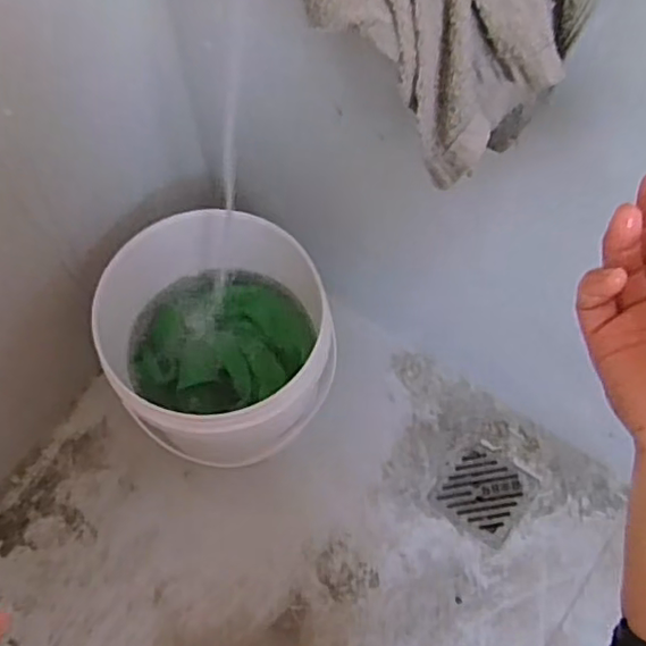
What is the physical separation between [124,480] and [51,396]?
12.6 centimetres

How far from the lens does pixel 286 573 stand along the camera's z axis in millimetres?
696

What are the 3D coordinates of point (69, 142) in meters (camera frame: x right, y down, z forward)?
(-0.213, -0.141, 0.617)

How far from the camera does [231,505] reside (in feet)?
2.402

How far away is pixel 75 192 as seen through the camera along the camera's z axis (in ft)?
2.141

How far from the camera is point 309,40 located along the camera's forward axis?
22.20 inches

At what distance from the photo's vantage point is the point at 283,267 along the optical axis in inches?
28.95

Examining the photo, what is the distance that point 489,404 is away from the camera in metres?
0.806

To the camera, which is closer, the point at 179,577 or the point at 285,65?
the point at 285,65

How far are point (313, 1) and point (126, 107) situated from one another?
309 millimetres

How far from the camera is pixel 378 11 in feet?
1.263

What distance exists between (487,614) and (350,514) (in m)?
0.180

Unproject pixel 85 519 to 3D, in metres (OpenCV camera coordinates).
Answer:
(-0.262, 0.223, 0.723)

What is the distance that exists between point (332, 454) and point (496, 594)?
0.769 feet

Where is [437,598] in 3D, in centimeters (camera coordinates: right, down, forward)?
(12.3, 29.9, 68.1)

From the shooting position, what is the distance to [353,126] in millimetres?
596

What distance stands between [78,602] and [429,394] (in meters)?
0.455

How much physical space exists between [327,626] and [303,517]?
120mm

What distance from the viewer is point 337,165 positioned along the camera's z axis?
64.4 centimetres
